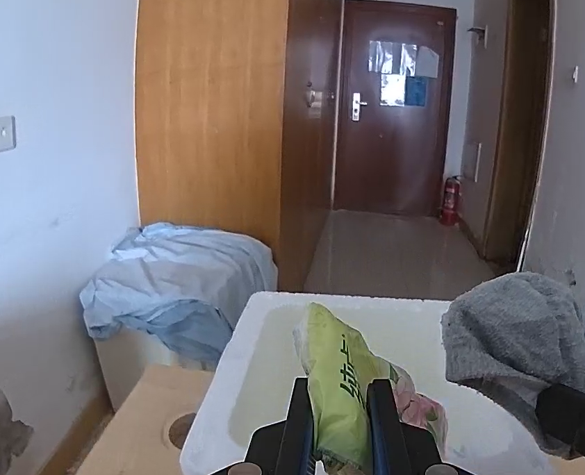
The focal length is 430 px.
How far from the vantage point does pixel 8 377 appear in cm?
91.8

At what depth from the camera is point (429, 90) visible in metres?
3.61

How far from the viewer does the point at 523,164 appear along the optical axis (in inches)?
101.56

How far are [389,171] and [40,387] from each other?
3.44m

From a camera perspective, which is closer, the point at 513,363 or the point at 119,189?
the point at 513,363

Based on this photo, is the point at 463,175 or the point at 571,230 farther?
the point at 463,175

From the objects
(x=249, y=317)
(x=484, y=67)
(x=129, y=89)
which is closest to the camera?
(x=249, y=317)

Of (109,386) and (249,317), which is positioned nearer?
(249,317)

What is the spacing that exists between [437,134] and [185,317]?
324.1 centimetres

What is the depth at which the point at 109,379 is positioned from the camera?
52.21 inches

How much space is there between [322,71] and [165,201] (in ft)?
4.39

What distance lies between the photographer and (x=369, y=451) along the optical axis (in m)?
0.09

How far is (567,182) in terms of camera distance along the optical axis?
5.477ft

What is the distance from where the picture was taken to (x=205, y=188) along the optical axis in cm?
159.0

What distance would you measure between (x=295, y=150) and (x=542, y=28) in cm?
193.5

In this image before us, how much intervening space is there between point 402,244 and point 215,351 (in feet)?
7.36

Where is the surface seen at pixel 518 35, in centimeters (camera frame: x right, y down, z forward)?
(144.7, -140.1, 233.7)

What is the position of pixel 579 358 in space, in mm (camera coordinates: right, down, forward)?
(98, 40, 118)

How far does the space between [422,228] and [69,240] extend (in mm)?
2972

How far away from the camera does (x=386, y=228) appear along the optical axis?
11.637ft

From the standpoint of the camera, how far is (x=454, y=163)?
377.0cm

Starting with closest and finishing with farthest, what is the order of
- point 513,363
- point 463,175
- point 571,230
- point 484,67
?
point 513,363, point 571,230, point 484,67, point 463,175

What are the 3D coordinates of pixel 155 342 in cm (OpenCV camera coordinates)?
(-41.6, 30.6, 121.5)
